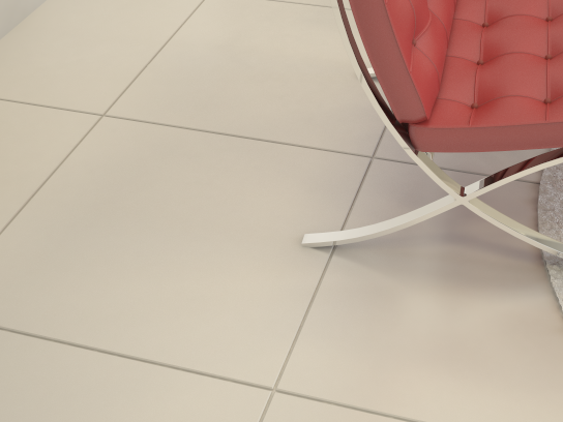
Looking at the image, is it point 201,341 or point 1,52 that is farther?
point 1,52

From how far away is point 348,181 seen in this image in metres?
2.06

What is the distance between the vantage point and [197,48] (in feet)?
8.39

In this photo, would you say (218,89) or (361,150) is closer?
(361,150)

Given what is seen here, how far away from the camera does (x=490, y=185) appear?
1.69m

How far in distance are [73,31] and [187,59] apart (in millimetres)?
393

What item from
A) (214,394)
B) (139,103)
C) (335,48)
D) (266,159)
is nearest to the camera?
(214,394)

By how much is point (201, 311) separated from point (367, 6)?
0.67 m

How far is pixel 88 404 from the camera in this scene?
1627 mm

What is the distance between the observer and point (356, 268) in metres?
1.84

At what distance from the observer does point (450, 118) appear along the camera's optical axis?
5.43 feet

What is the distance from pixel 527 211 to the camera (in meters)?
1.95

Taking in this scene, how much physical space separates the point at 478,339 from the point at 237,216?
1.94 ft

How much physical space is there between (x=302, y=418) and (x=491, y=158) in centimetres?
83

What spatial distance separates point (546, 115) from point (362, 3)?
388 millimetres

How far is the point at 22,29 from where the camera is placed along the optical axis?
2.69 m

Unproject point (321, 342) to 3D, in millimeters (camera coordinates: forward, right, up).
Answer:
(1701, 74, -241)

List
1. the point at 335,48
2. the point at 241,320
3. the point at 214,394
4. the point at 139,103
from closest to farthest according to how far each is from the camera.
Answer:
the point at 214,394 < the point at 241,320 < the point at 139,103 < the point at 335,48

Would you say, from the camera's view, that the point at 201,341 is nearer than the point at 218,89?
Yes

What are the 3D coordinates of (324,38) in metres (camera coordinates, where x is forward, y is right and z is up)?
(2.56, 0.12, 0.49)

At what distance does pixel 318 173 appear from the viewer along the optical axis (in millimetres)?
2091

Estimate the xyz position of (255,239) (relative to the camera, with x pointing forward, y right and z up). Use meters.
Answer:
(1.93, -0.05, -0.06)

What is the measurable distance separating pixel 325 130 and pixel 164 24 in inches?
28.9
